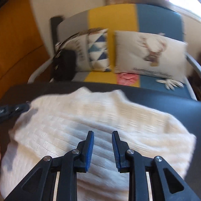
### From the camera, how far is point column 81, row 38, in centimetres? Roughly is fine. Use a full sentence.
Relative to the camera, point column 81, row 38 sits at a depth of 58 centimetres.

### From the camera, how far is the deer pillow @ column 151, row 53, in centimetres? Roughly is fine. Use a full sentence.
Relative to the camera, the deer pillow @ column 151, row 53 sits at a depth of 46 centimetres.

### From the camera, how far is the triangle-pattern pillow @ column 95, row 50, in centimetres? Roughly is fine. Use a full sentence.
Relative to the camera, the triangle-pattern pillow @ column 95, row 50 sits at a depth of 59 centimetres.

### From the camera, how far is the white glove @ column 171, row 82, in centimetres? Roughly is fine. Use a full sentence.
Relative to the camera, the white glove @ column 171, row 82 sits at a depth of 48 centimetres.

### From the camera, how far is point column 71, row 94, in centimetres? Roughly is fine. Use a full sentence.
Relative to the camera, point column 71, row 94 sits at a depth of 27 centimetres.

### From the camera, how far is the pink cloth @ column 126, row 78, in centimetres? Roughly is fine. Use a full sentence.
Relative to the camera, the pink cloth @ column 126, row 78 sits at a depth of 58 centimetres.

